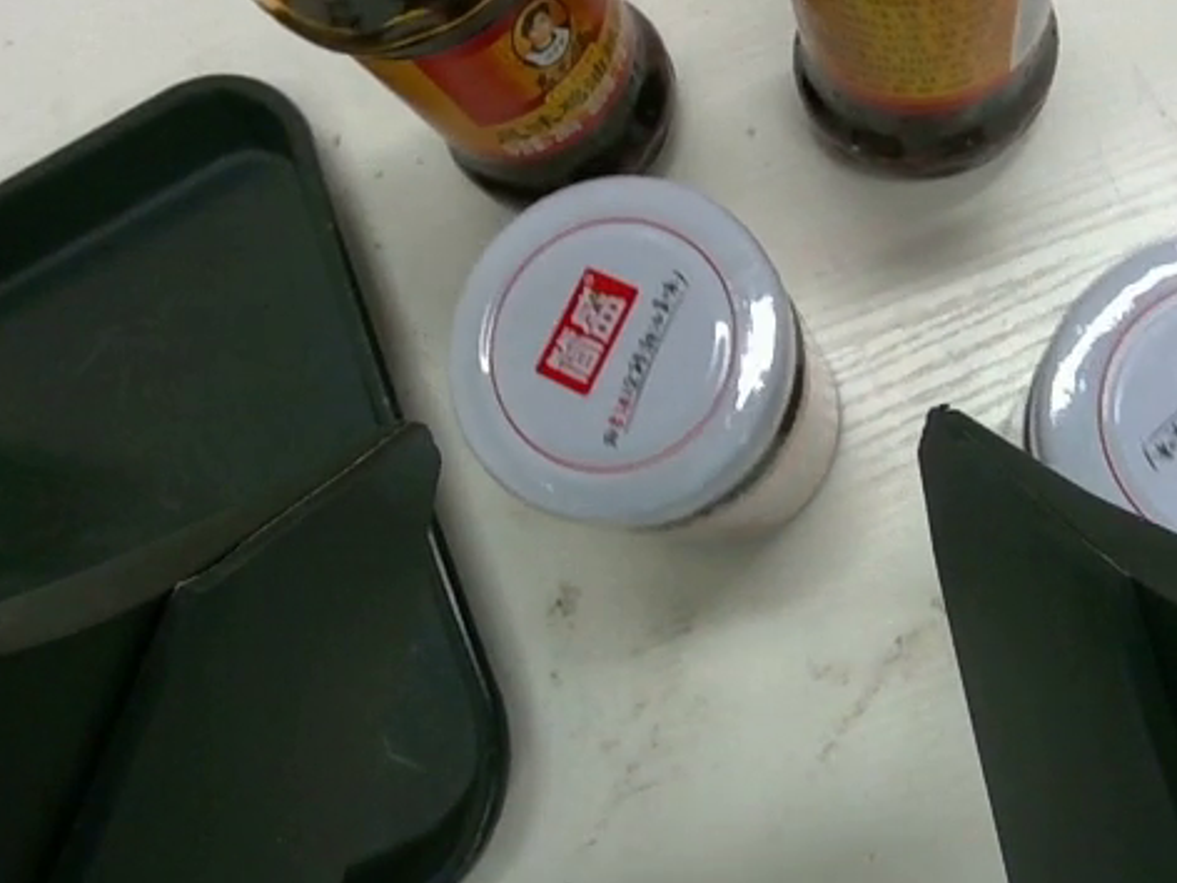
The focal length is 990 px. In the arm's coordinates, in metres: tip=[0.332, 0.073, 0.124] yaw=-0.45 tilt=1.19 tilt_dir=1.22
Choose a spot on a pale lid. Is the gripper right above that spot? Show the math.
Pale lid: at (622, 360)
Spot straight below the gripper: (695, 452)
Gap right in the picture ≈ -0.012 m
Gap up in the picture ≈ 0.015 m
Picture right, in the arm's axes = (cos(yaw), sin(yaw)) = (cos(-0.45), sin(-0.45)) = (0.900, -0.435)
Picture up, in the arm's axes = (-sin(yaw), cos(yaw)) = (0.435, 0.900)
Move = gap right × picture right + gap up × picture up = -0.012 × (0.900, -0.435) + 0.015 × (0.435, 0.900) = (-0.004, 0.019) m
Target = tip + move = (0.332, 0.073) + (-0.004, 0.019) = (0.328, 0.092) m
Length of the move = √((-0.004)² + 0.019²) = 0.019 m
Lined up (within 0.02 m)? 0.019 < 0.02, so yes
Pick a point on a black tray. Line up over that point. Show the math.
Black tray: at (145, 367)
Spot straight below the gripper: (695, 452)
Gap right in the picture ≈ -0.199 m
Gap up in the picture ≈ 0.049 m
Picture right, in the arm's axes = (cos(yaw), sin(yaw)) = (cos(-0.45), sin(-0.45)) = (0.900, -0.435)
Picture up, in the arm's axes = (-sin(yaw), cos(yaw)) = (0.435, 0.900)
Move = gap right × picture right + gap up × picture up = -0.199 × (0.900, -0.435) + 0.049 × (0.435, 0.900) = (-0.158, 0.131) m
Target = tip + move = (0.332, 0.073) + (-0.158, 0.131) = (0.174, 0.204) m
Length of the move = √((-0.158)² + 0.131²) = 0.205 m
Lined up already (within 0.02 m)? 0.205 ≥ 0.02, so no
